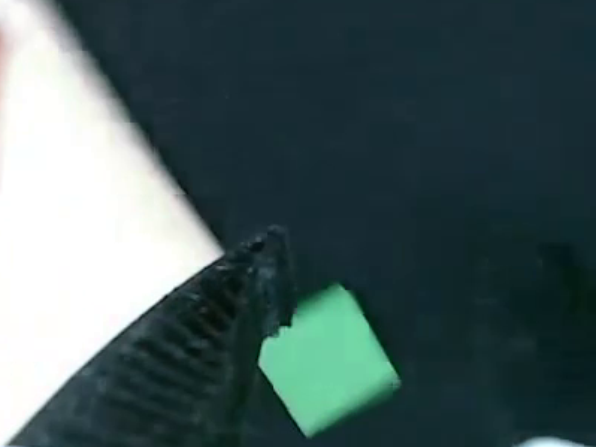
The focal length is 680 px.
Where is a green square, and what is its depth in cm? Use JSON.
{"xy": [326, 365], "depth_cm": 22.3}
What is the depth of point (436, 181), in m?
0.230
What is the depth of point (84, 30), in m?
0.204
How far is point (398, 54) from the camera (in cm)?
22.1
